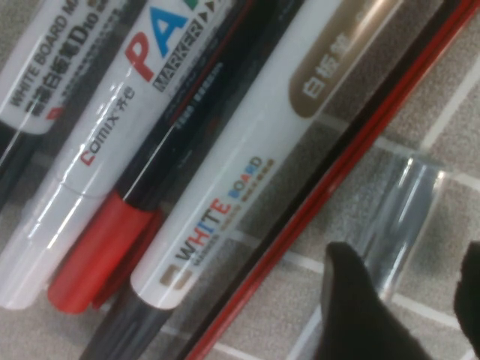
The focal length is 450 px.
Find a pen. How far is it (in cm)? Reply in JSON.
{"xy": [289, 94], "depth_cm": 9.6}
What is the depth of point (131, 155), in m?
0.11
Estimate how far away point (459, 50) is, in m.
0.10
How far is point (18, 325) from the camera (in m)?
0.15
